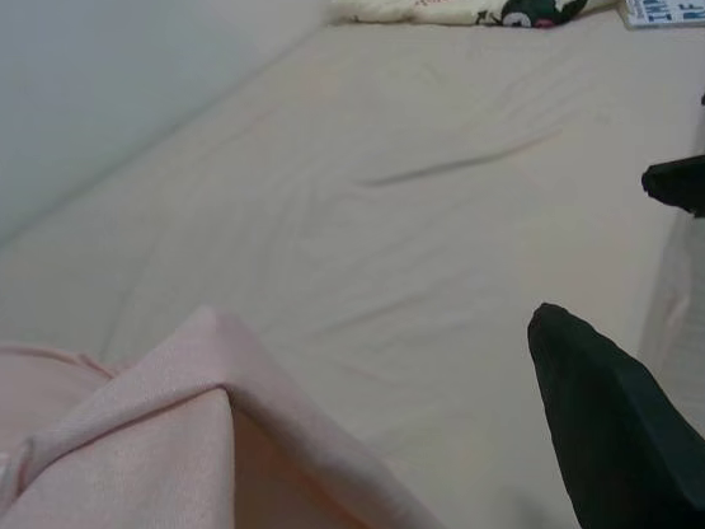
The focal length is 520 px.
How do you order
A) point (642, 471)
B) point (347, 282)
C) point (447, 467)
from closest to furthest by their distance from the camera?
1. point (642, 471)
2. point (447, 467)
3. point (347, 282)

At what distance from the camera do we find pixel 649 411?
72 millimetres

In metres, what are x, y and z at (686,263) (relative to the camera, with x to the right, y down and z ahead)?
(0.396, -0.001, 0.616)

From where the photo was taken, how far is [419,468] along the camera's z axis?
0.420 m

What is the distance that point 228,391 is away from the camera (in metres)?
0.101

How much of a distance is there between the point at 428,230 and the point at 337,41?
2.368 ft

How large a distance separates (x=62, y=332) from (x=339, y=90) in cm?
64.0

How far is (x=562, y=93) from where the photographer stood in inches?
34.35

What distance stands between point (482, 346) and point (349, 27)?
38.58 inches

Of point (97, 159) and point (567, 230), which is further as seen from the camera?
point (97, 159)

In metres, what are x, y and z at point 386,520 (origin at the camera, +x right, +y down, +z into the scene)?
(0.008, 0.058, 0.116)

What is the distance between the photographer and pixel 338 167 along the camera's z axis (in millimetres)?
783

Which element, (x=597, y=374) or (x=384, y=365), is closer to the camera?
(x=597, y=374)

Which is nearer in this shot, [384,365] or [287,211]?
[384,365]

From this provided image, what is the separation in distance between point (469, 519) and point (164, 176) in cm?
68.9

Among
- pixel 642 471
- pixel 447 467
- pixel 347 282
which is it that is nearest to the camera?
pixel 642 471

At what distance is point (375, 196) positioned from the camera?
0.712m

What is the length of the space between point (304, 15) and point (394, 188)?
0.689 meters

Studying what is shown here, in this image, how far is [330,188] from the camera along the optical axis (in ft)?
2.428

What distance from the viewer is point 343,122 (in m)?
0.885

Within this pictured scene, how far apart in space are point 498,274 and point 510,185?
17.8 cm

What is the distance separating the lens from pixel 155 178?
33.00 inches

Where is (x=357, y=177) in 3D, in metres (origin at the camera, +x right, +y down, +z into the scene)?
(0.007, -0.127, 0.754)
